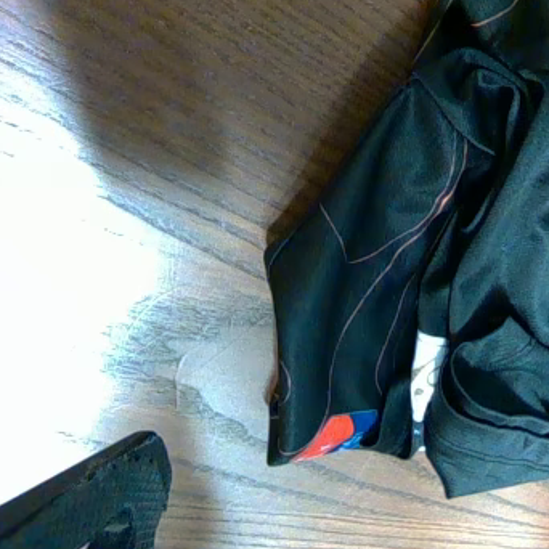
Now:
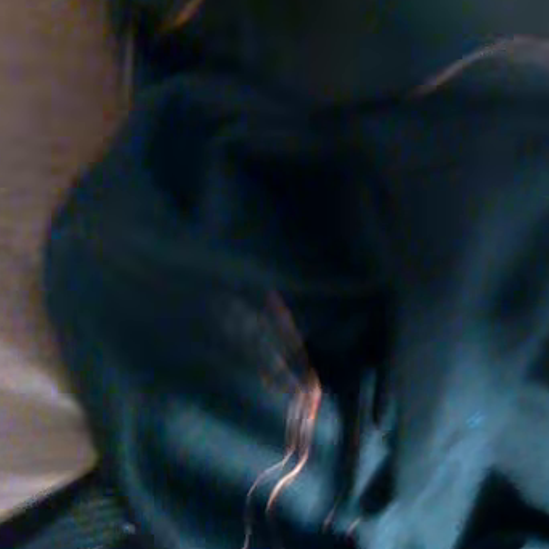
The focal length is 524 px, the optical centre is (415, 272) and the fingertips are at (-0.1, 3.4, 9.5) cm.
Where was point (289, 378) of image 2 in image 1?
[449, 179]
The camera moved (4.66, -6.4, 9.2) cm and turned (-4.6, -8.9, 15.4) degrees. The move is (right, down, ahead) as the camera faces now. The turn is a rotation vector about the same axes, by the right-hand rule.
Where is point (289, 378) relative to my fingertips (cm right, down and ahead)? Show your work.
In image 1: (449, 179)
Lens distortion: small
Without the rotation = (449, 179) rotated by (4.6, 8.9, -15.4) degrees = (500, 116)
Disparity in y = 116 - 378 = -262 px
Pixels from centre = 116 - 272 = -156 px
Depth = (focal length * move down - pixels from centre * move ahead) / disparity = (524 * (-6.4) - (-156) * 9.2) / (-262) = (-3353.6 - (-1435.2)) / (-262) = -1918.4 / (-262) = 7.3 cm
Right of the camera = (x - centre x) * depth / focal length = (289 - 415) * 7.3 / 524 = -1.8 cm
Down from the camera = (y - centre y) * depth / focal length = (378 - 272) * 7.3 / 524 = 1.5 cm
From the fingertips = (right, down, depth) - fingertips = (-1.8, 1.5, 7.3) - (-0.1, 3.4, 9.5) = (-1.7, -1.9, -2.2) cm
Between the fingers? no
